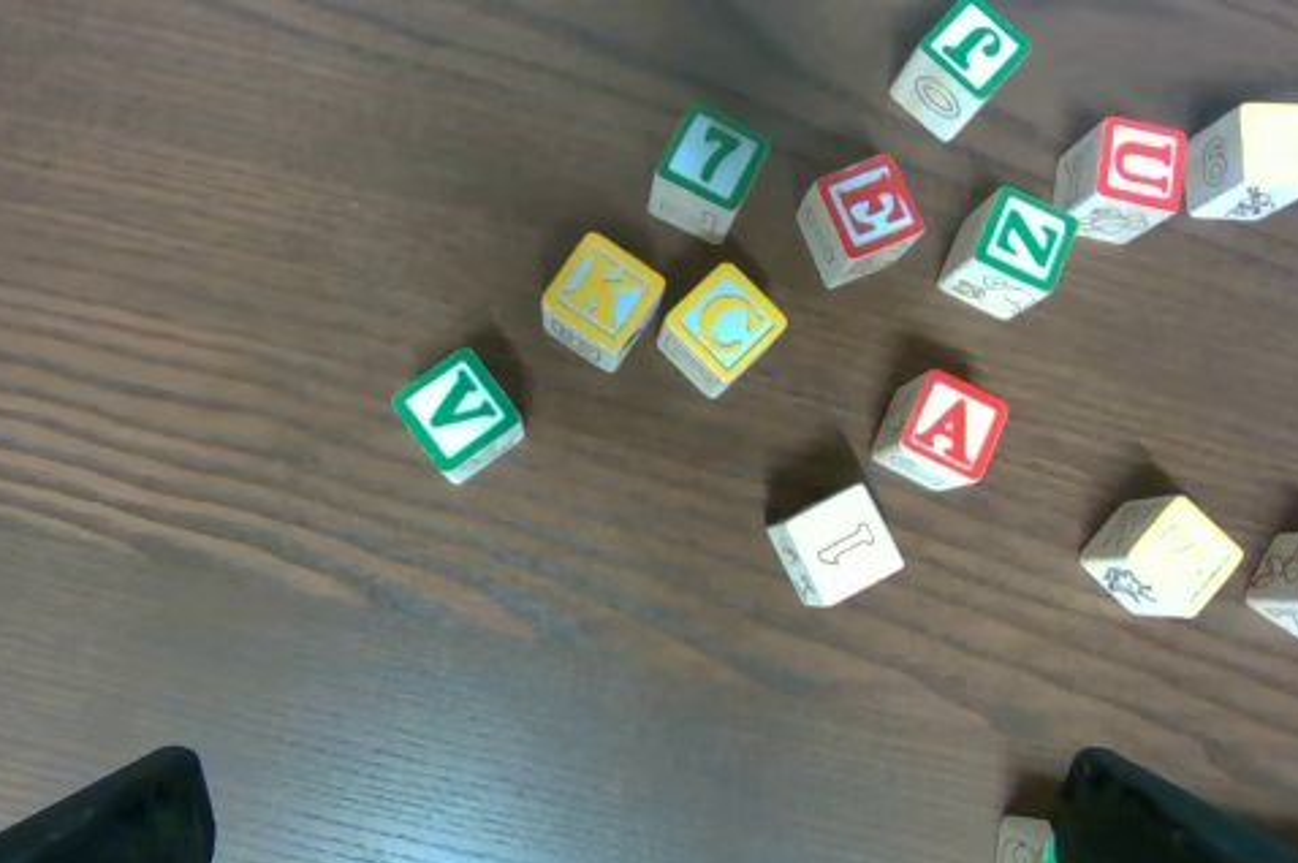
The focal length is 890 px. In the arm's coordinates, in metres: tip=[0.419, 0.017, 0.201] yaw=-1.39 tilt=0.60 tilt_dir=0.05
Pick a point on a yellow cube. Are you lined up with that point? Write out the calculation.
Yellow cube: pixel (604, 294)
Going straight down, the gripper lands at: (570, 670)
Error right in the image ≈ 0.008 m
Error up in the image ≈ 0.121 m
Image right, in the arm's axes = (cos(yaw), sin(yaw)) = (cos(-1.39), sin(-1.39)) = (0.180, -0.984)
Image up, in the arm's axes = (-sin(yaw), cos(yaw)) = (0.984, 0.180)
Move = error right * image right + error up * image up = 0.008 * (0.180, -0.984) + 0.121 * (0.984, 0.180) = (0.121, 0.014) m
New position = tip + move = (0.419, 0.017) + (0.121, 0.014) = (0.540, 0.031) m
Length of the move = sqrt(0.121^2 + 0.014^2) = 0.122 m
Lined up (within 0.02 m)? 0.122 >= 0.02, so no
